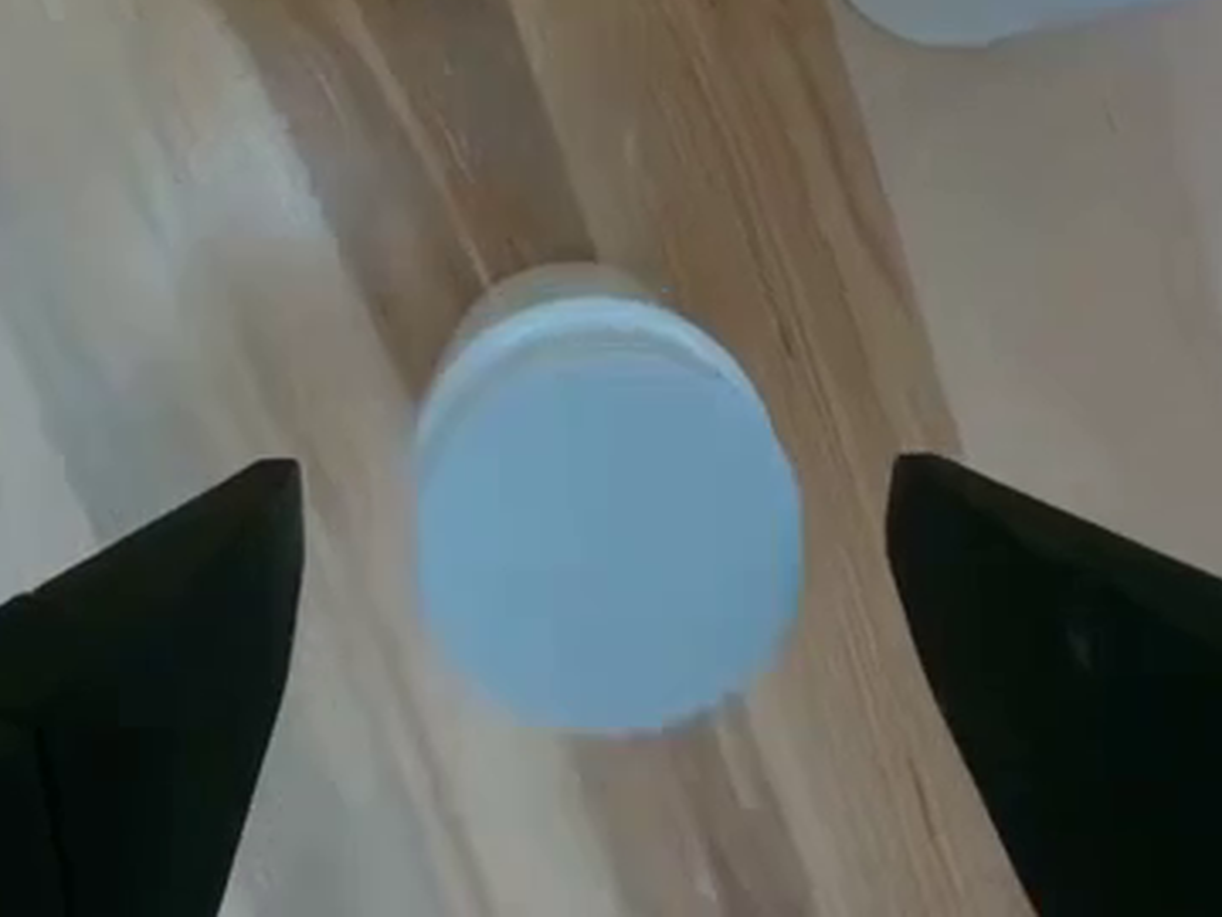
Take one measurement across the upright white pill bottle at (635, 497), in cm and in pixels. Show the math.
Actual size ≈ 3.4 cm
Endpoints: (415, 497), (799, 497)
Size in pixels = 799 - 415 = 384 px
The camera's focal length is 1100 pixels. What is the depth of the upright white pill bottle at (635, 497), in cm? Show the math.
Depth = focal length · actual size / size in pixels = 1100 · 3.4 / 384 = 9.7 cm
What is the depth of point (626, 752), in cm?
17.5
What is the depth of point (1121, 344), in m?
0.17
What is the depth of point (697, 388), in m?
0.10
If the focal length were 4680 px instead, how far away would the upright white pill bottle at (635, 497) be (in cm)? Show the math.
Depth = focal length · actual size / size in pixels = 4680 · 3.4 / 384 = 41.4 cm
